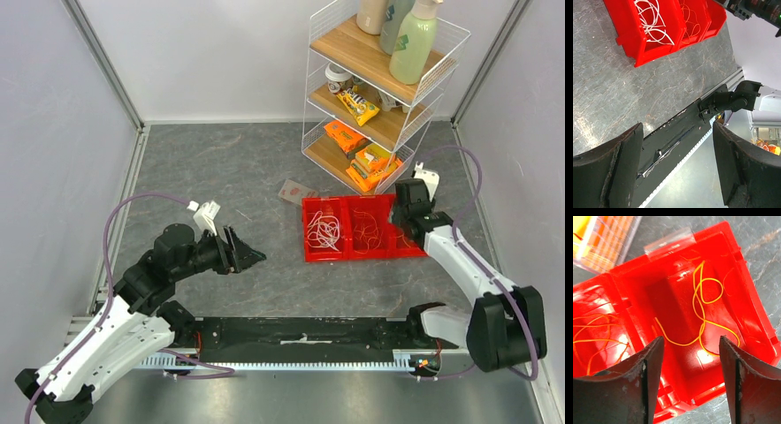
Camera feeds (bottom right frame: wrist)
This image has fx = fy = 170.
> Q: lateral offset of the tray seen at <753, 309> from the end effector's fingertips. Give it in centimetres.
6.1cm right.
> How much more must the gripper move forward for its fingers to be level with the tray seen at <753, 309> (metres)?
0.033m.
